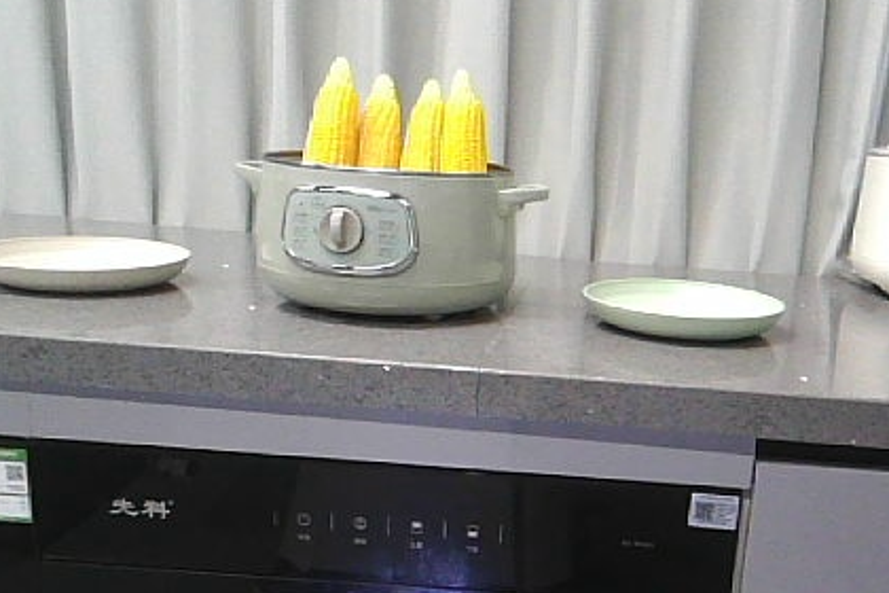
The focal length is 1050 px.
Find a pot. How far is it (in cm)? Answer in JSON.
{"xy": [352, 238], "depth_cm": 89.8}
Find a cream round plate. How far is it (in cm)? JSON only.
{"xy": [37, 270], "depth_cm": 94.7}
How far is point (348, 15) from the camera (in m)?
1.365
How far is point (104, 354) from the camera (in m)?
0.829
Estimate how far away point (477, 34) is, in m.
1.344
